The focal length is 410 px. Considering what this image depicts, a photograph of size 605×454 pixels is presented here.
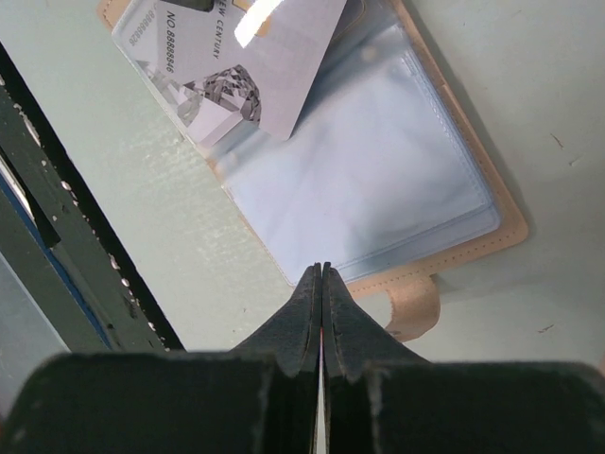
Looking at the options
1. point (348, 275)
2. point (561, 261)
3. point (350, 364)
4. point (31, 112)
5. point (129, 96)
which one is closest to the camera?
point (350, 364)

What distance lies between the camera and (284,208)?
166 millimetres

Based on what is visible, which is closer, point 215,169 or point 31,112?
point 215,169

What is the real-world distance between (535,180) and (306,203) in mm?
80

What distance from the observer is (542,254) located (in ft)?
0.44

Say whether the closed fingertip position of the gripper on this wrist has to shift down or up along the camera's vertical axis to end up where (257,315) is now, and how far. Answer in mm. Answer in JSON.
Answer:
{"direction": "down", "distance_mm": 30}

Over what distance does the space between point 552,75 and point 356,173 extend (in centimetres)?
6.6

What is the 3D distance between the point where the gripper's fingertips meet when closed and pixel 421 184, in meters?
0.05

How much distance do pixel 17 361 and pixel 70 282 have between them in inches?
7.42

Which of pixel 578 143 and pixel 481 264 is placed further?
pixel 481 264

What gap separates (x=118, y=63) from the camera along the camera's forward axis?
18.6cm

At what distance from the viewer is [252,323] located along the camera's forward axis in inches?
8.77

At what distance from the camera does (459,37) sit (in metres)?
0.12

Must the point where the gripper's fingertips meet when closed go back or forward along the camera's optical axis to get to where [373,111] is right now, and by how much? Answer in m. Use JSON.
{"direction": "back", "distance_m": 0.019}

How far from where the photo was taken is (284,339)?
3.25 inches

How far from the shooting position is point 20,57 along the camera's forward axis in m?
0.21

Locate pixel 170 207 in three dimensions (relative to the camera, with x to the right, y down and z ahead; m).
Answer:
(-0.067, -0.010, 0.212)

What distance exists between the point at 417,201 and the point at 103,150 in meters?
0.17

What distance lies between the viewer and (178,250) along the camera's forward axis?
22.5cm

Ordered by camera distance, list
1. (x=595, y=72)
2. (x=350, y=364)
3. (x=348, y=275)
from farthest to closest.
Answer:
(x=348, y=275) → (x=595, y=72) → (x=350, y=364)

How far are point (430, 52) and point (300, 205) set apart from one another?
0.235 feet

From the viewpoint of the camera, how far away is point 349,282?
0.543ft

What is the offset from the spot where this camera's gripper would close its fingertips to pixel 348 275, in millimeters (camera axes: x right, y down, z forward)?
(12, 3, 15)

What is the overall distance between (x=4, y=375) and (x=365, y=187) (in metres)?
0.48

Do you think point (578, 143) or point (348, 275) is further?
point (348, 275)

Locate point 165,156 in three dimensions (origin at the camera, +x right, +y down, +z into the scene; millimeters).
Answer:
(-65, -34, 198)

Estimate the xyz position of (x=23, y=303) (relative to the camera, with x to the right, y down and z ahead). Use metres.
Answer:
(-0.225, 0.061, 0.340)
